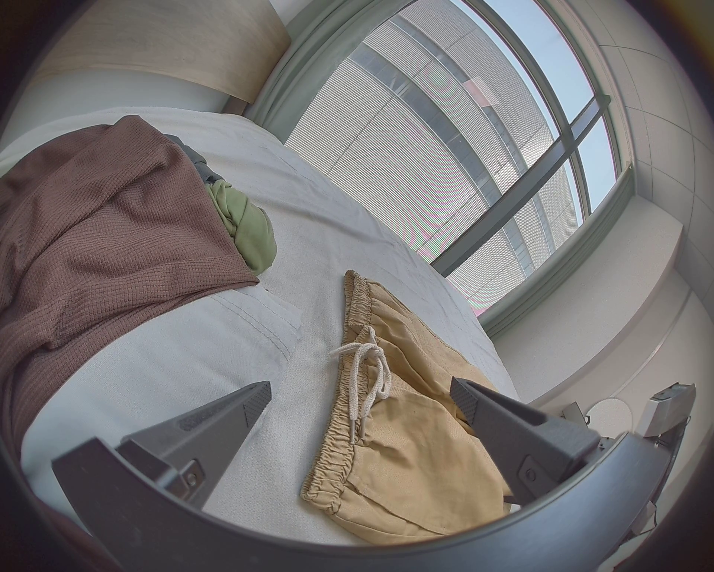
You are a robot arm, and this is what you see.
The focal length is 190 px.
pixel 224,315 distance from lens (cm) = 11
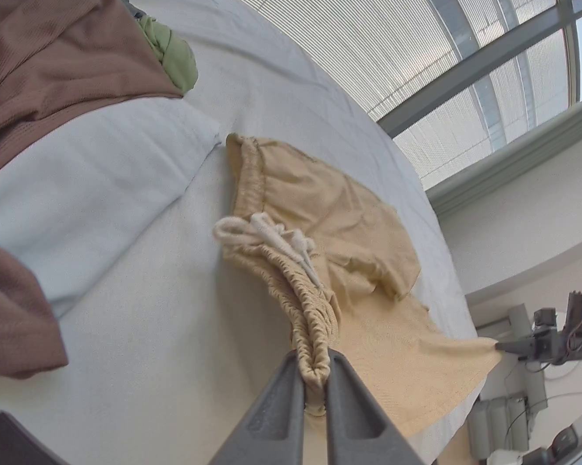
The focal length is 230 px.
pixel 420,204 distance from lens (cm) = 96
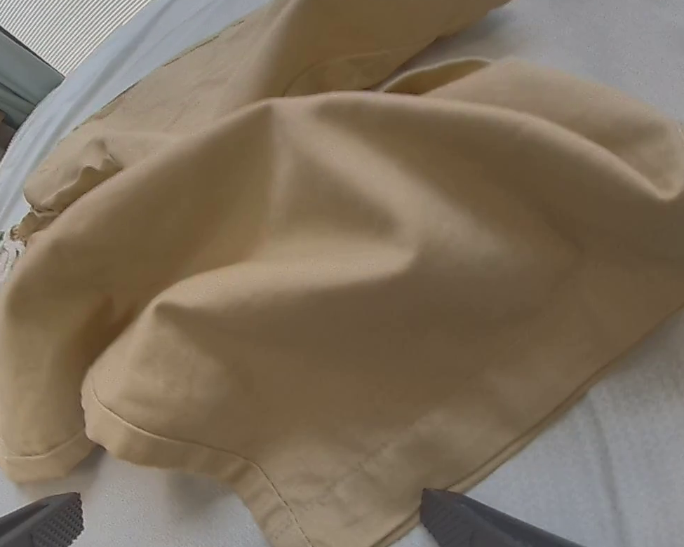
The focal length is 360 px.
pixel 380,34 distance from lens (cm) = 13
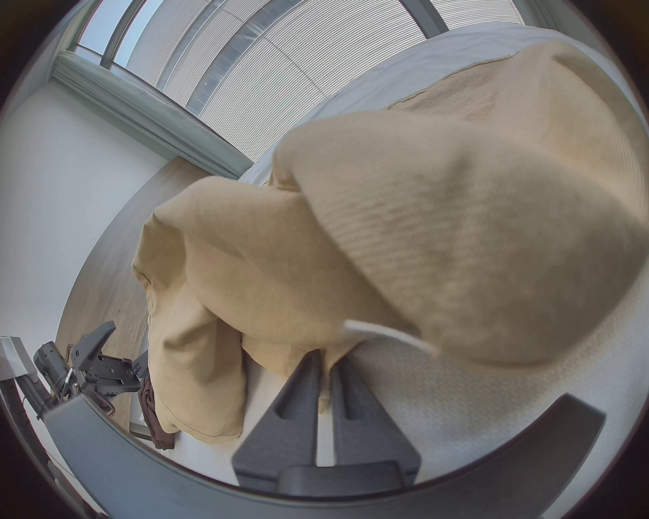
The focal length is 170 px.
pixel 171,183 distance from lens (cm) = 79
